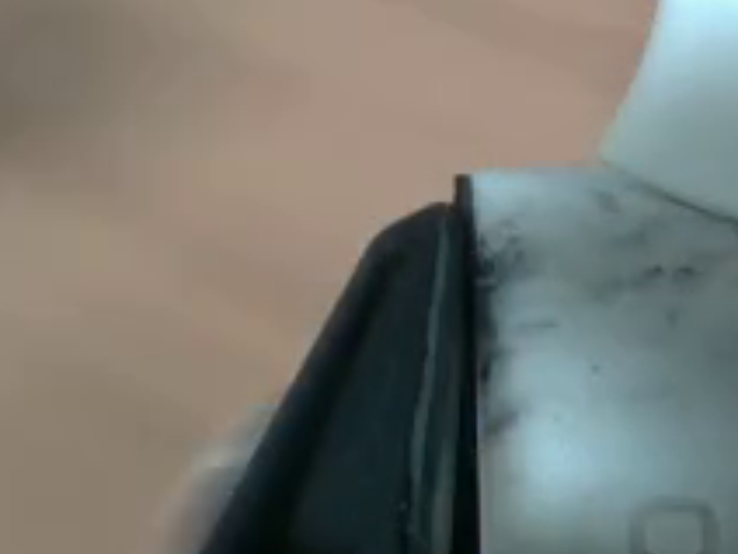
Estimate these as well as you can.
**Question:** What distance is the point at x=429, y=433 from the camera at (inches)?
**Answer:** ~4.0 inches

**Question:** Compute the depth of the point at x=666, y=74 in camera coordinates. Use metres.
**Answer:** ~0.122 metres

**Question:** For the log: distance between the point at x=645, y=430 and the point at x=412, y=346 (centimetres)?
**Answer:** ~2.7 centimetres

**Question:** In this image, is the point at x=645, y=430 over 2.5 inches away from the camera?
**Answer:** yes

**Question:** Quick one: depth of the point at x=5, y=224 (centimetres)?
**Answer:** ~59.3 centimetres

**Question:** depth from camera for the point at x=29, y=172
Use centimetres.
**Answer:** ~61.6 centimetres

